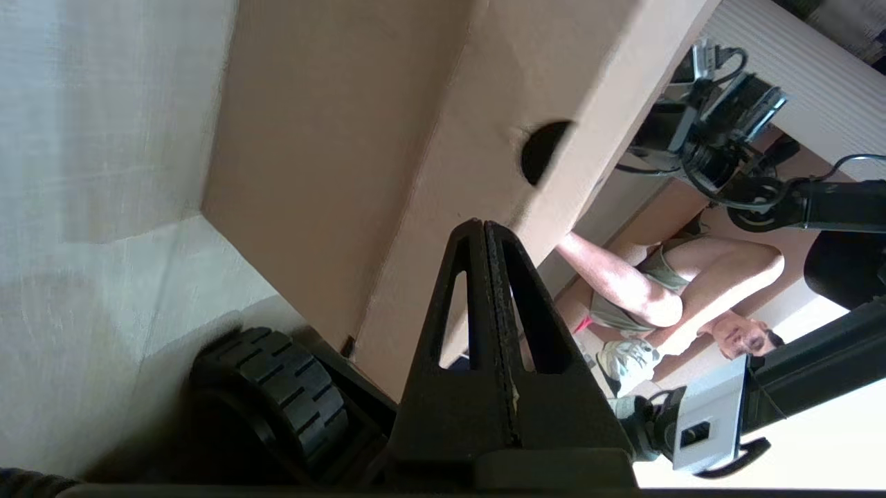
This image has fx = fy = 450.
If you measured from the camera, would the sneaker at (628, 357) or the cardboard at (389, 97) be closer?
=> cardboard
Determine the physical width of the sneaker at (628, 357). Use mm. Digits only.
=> 146
